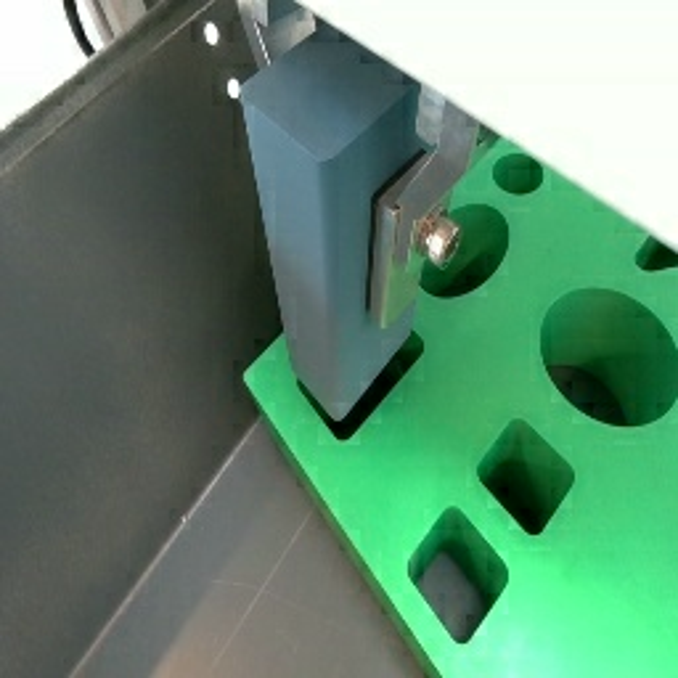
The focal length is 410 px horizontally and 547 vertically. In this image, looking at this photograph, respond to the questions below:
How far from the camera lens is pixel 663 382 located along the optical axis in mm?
175

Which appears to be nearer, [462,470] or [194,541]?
[462,470]

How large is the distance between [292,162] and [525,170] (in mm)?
182

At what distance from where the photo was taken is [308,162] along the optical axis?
0.100 m

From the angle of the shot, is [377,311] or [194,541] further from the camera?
[194,541]

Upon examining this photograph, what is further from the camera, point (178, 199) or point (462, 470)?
point (178, 199)

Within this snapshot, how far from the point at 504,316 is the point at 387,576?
100mm

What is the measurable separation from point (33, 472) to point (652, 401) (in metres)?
0.267

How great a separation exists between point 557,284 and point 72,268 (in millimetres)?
209

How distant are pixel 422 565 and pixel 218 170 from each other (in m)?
0.163

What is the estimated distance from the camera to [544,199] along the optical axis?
0.703 ft

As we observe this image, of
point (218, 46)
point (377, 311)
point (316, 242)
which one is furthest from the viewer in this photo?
point (218, 46)

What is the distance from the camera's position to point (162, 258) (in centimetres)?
18.7

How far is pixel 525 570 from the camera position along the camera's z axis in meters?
0.141

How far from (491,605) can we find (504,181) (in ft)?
0.565

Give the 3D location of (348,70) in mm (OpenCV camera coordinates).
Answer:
(4, -53, 108)

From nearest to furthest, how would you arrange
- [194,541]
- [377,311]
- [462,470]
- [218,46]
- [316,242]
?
[316,242], [377,311], [462,470], [218,46], [194,541]

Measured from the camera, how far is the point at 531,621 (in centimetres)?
13.5

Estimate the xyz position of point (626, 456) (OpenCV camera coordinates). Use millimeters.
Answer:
(110, 33, 153)

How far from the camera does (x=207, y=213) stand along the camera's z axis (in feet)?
0.648

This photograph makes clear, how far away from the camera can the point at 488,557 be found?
15.3 centimetres

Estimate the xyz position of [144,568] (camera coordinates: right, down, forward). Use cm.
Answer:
(-9.6, 8.8, 21.1)

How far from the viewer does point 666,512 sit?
143mm
